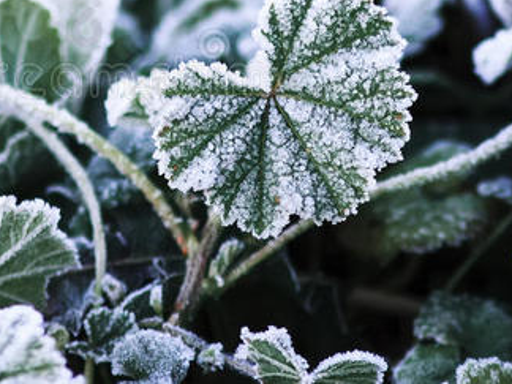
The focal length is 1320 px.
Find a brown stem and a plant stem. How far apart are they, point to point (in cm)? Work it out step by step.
Brown stem: at (196, 272), depth ≈ 15.7 cm
Plant stem: at (455, 161), depth ≈ 16.2 cm
Difference in the image plane ≈ 3.4 cm
Depth difference = 16.2 - 15.7 = 0.5 cm
Total distance = sqrt(difference in the image plane^2 + depth difference^2) = sqrt(3.4^2 + 0.5^2) = 3.4 cm
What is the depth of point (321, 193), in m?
0.14
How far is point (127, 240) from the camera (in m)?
0.17
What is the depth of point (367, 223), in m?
0.18
